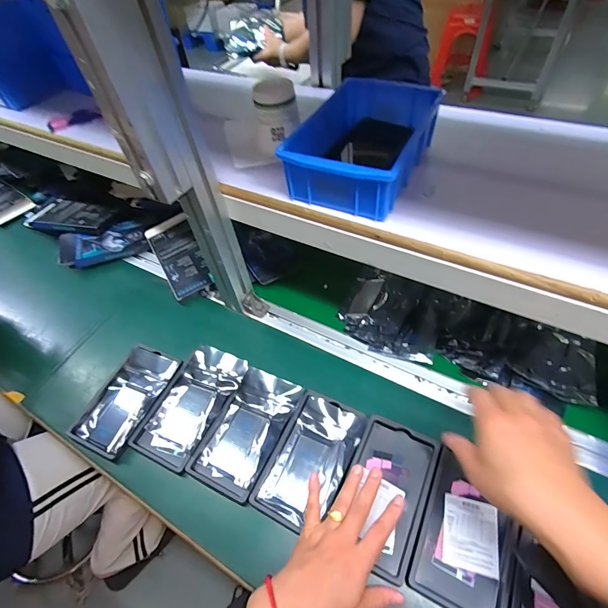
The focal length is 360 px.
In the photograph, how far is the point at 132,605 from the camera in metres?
0.972

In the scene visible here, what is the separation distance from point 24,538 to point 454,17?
2.974 metres

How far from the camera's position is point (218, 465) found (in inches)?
18.29

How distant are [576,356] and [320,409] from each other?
366 millimetres

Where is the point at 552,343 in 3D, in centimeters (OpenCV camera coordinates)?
(35.9, 5.6, 51.6)

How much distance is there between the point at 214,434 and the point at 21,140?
717mm

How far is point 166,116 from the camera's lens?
0.361 metres

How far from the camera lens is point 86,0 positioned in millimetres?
269

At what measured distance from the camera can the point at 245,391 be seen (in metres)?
0.515

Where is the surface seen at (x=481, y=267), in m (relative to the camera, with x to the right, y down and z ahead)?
(0.173, -0.035, 0.348)

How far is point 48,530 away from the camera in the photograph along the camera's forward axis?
2.264ft

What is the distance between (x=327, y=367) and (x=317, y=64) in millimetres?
498

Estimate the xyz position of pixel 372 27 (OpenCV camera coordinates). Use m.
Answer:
(0.157, -0.634, 0.819)

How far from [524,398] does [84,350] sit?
63.1 cm

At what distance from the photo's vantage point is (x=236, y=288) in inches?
22.54

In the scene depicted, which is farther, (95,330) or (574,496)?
(95,330)

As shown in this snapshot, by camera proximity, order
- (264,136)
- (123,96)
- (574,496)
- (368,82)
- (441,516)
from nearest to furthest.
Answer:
(574,496)
(123,96)
(441,516)
(368,82)
(264,136)

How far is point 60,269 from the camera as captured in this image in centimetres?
71.5

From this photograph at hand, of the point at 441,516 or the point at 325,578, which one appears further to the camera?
the point at 441,516

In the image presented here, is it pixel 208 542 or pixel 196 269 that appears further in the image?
pixel 196 269

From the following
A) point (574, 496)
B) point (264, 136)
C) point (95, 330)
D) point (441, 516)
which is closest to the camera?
point (574, 496)

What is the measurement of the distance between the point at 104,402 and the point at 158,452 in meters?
0.122

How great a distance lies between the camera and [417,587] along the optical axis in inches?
14.57
